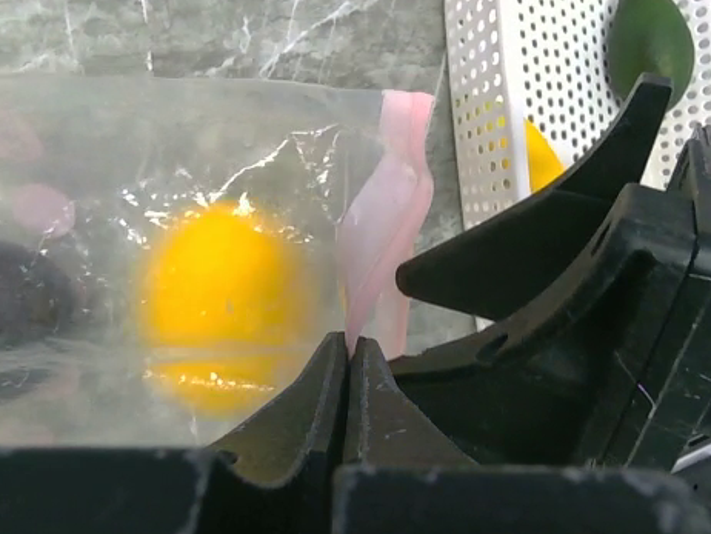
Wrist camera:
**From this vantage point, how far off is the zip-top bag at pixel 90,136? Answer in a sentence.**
From the viewpoint of this photo, the zip-top bag at pixel 90,136 is 30.1 cm away.

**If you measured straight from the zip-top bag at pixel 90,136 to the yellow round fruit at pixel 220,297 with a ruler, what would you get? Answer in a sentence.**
The segment joining the zip-top bag at pixel 90,136 and the yellow round fruit at pixel 220,297 has a length of 10.3 cm.

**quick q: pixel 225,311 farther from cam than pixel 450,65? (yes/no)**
No

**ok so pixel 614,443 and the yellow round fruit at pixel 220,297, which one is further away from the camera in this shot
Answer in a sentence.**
As for pixel 614,443 and the yellow round fruit at pixel 220,297, the farther away is the yellow round fruit at pixel 220,297.

